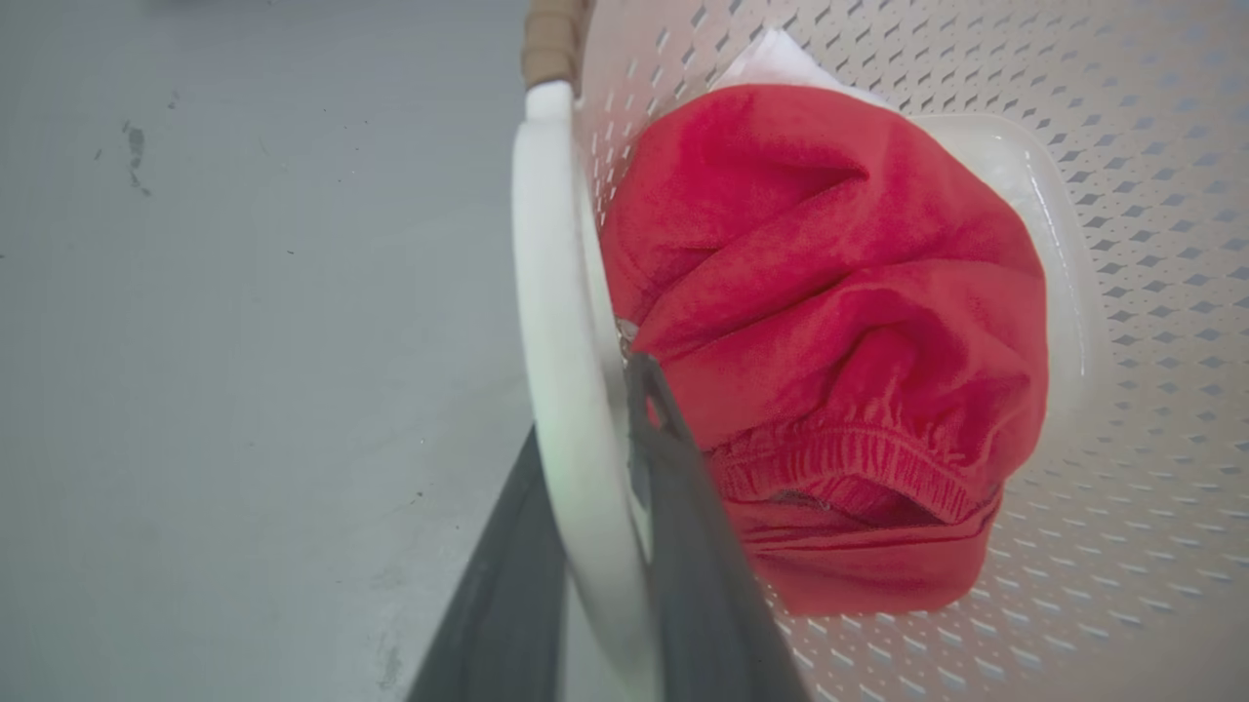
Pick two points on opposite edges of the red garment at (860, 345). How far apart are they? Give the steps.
True size ~ 20.9 cm
Opposite edges: (720, 91), (981, 562)
Apparent size = sqrt((981 - 720)**2 + (562 - 91)**2) = 538 px
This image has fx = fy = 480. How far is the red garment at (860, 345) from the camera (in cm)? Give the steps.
Depth = focal length * true size / apparent size = 480 * 20.9 / 538 = 18.6 cm
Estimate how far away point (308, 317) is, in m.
0.255
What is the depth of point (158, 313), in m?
0.253
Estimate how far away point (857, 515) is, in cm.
18.4
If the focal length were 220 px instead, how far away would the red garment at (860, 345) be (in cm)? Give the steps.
Depth = focal length * true size / apparent size = 220 * 20.9 / 538 = 8.5 cm
